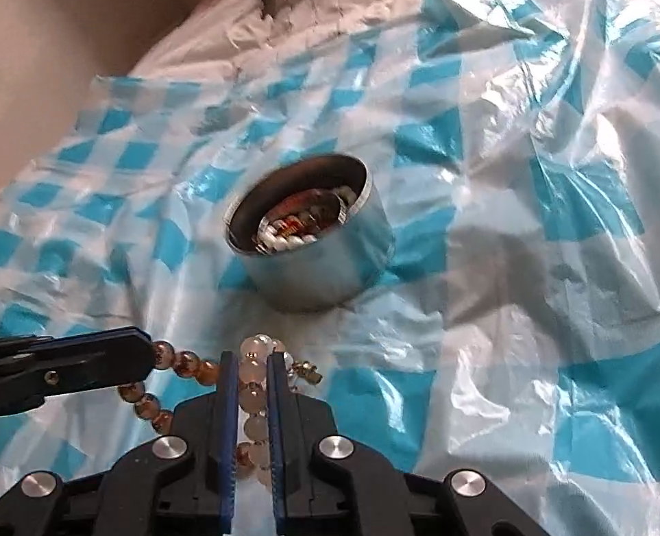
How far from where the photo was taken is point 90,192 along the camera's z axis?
0.516 meters

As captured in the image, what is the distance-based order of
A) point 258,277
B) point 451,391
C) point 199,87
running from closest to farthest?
point 451,391 < point 258,277 < point 199,87

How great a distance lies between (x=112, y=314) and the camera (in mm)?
349

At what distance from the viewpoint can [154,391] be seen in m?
0.243

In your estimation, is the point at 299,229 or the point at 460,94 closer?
the point at 299,229

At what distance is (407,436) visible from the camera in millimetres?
166

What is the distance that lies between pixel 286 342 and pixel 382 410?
79mm

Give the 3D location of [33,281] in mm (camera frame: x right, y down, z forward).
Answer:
(-338, 17, 398)

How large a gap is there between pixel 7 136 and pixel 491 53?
3.046 ft

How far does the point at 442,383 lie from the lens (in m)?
0.176

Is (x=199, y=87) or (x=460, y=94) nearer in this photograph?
(x=460, y=94)

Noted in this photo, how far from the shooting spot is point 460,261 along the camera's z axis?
0.694ft

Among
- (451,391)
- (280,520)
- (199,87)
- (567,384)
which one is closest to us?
(280,520)

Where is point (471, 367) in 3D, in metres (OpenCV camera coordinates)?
(0.063, 0.043, 0.174)

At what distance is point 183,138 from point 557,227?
21.07 inches

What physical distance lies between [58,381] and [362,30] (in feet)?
1.923

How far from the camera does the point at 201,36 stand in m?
0.718

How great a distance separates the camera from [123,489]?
0.059 meters

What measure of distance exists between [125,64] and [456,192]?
41.28 inches

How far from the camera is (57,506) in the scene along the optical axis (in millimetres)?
52

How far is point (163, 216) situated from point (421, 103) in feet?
0.843

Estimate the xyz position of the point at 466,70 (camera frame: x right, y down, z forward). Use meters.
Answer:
(0.132, -0.177, 0.343)

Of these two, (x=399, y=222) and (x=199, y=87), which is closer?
(x=399, y=222)
